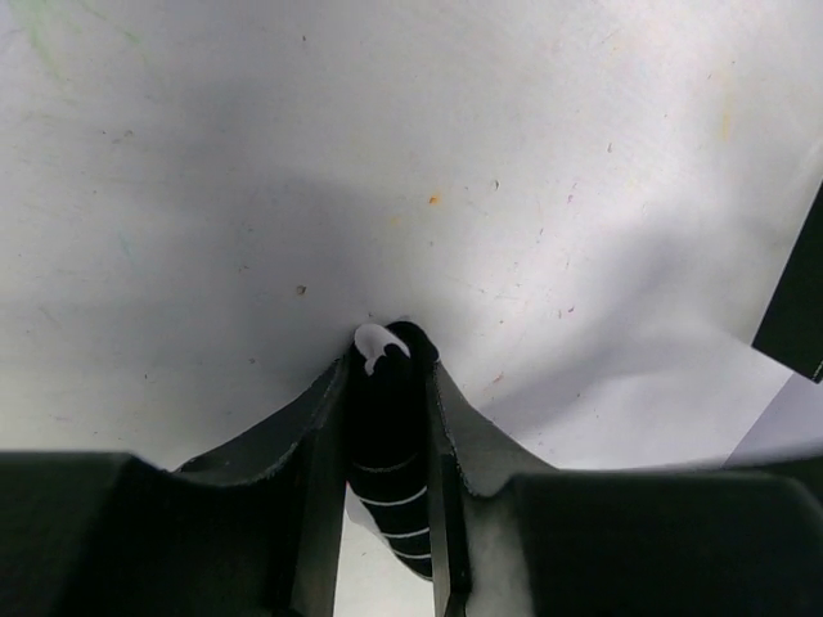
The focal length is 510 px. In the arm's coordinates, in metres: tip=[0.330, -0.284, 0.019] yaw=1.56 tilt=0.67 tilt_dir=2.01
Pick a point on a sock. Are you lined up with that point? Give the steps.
Sock: at (386, 437)
Spot straight below the gripper: (389, 371)
Offset right in the picture ~ -0.009 m
Offset up in the picture ~ -0.010 m
Picture right, in the arm's axes = (cos(yaw), sin(yaw)) = (cos(1.56), sin(1.56)) = (0.011, 1.000)
Picture up, in the arm's axes = (-sin(yaw), cos(yaw)) = (-1.000, 0.011)
Move = offset right * picture right + offset up * picture up = -0.009 * (0.011, 1.000) + (-0.010) * (-1.000, 0.011) = (0.010, -0.009) m
New position = tip + move = (0.330, -0.284) + (0.010, -0.009) = (0.340, -0.293) m
Distance to move = sqrt(0.010**2 + (-0.009)**2) = 0.013 m
Lined up (within 0.02 m)? 0.013 < 0.02, so yes
